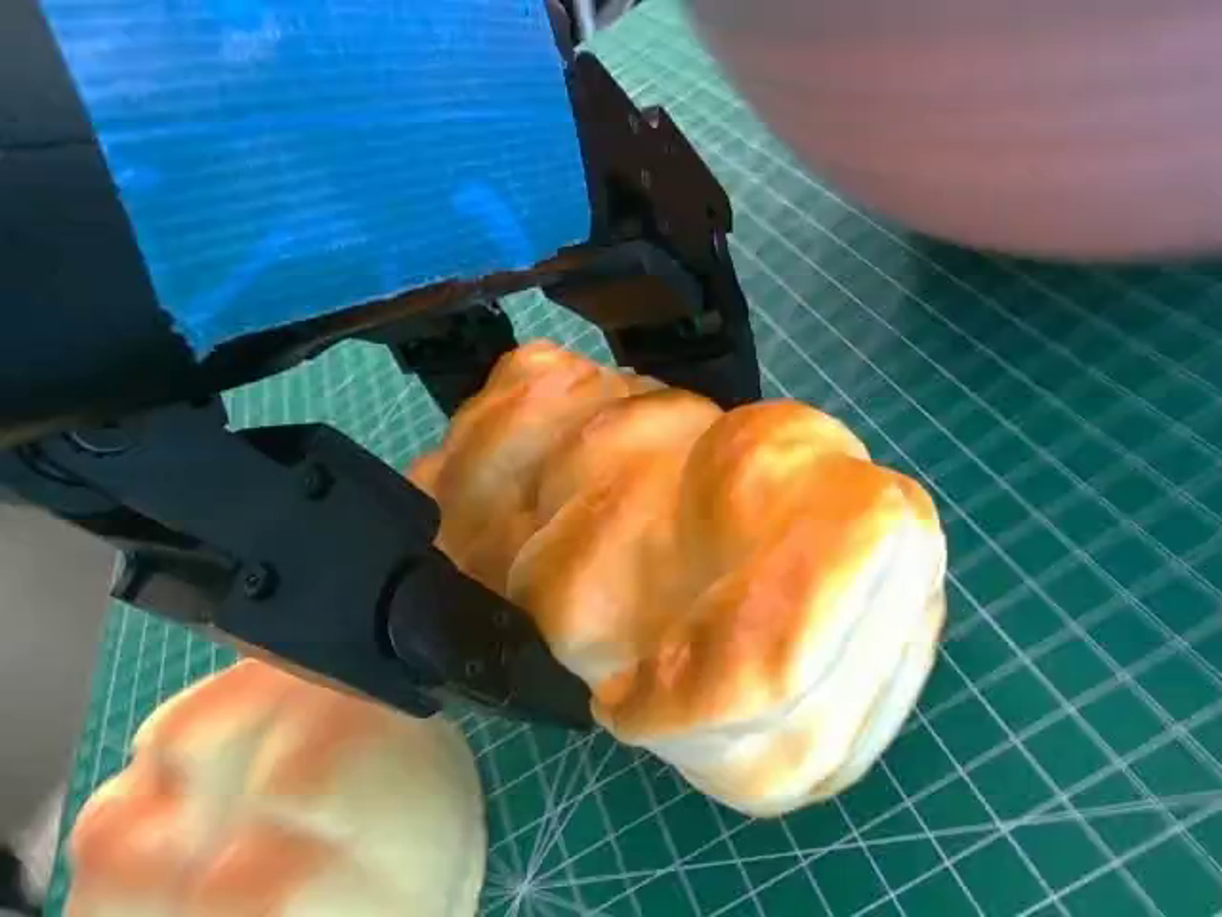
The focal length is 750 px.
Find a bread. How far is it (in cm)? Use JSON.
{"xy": [273, 793], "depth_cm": 12.1}
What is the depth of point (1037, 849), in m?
0.105
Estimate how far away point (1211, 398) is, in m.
0.131
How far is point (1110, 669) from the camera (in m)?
0.114
